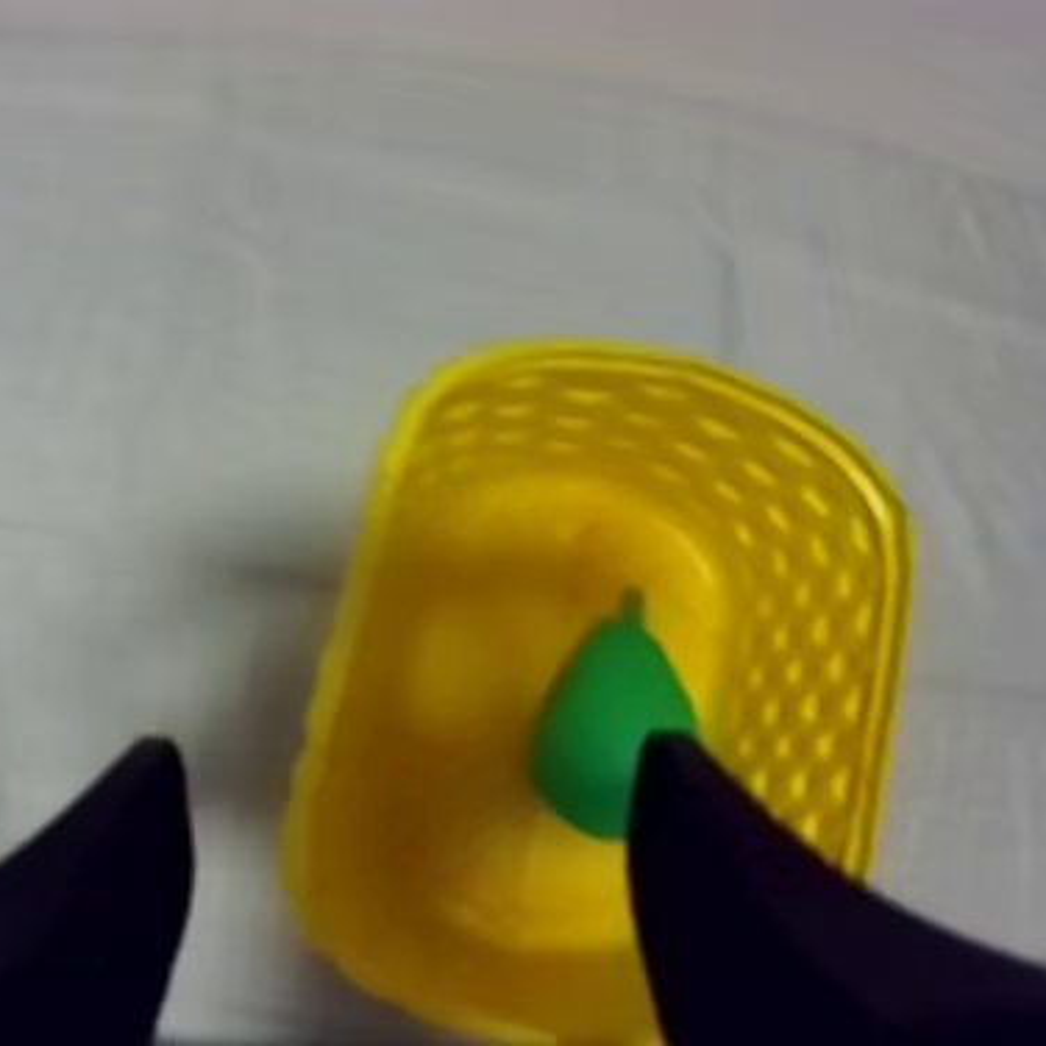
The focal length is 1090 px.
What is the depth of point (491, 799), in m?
0.40
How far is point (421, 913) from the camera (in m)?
0.38
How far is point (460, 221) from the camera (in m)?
0.45
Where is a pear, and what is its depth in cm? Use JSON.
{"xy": [607, 716], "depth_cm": 36.9}
